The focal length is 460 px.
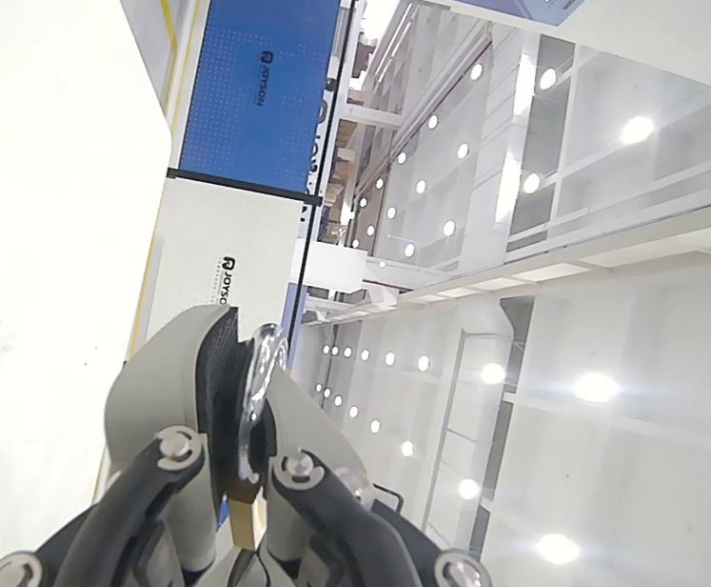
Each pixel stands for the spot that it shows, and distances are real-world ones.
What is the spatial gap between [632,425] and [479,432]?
264.7cm

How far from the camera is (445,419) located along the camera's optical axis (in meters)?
9.371

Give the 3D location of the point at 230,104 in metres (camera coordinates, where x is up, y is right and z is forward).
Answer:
(1.269, -0.827, 3.097)

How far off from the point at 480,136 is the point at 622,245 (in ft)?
12.044

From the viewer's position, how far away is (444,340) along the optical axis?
31.959ft

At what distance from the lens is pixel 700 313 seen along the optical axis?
21.003 ft

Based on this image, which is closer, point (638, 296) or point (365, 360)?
point (638, 296)

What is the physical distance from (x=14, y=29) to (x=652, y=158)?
7.759 m

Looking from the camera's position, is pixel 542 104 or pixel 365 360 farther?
pixel 365 360

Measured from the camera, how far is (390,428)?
10190mm

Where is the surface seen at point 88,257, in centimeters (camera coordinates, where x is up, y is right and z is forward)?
(3.8, -25.4, 40.2)

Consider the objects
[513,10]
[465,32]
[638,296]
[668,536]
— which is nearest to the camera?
[513,10]

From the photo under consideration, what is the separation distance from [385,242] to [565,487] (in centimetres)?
583.0

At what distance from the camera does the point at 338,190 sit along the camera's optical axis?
10.682m

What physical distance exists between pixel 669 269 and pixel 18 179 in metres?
7.830

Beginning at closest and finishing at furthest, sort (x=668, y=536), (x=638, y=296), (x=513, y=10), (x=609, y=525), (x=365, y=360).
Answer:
1. (x=513, y=10)
2. (x=668, y=536)
3. (x=609, y=525)
4. (x=638, y=296)
5. (x=365, y=360)

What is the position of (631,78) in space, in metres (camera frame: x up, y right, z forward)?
(2.847, 3.650, 7.152)

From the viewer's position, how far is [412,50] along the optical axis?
398.27 inches

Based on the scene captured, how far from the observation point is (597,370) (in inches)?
290.38

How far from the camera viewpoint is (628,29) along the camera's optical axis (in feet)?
11.228

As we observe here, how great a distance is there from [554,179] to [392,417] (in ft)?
17.775

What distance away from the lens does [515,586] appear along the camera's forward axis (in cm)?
737.5

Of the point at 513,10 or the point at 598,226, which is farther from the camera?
the point at 598,226
